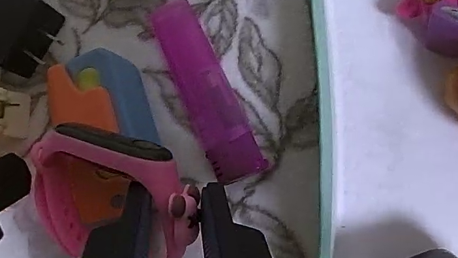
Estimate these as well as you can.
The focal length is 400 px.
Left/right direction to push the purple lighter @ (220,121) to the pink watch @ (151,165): left.
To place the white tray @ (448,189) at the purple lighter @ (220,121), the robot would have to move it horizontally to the left in the image.
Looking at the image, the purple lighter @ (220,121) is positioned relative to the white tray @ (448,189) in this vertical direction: up.
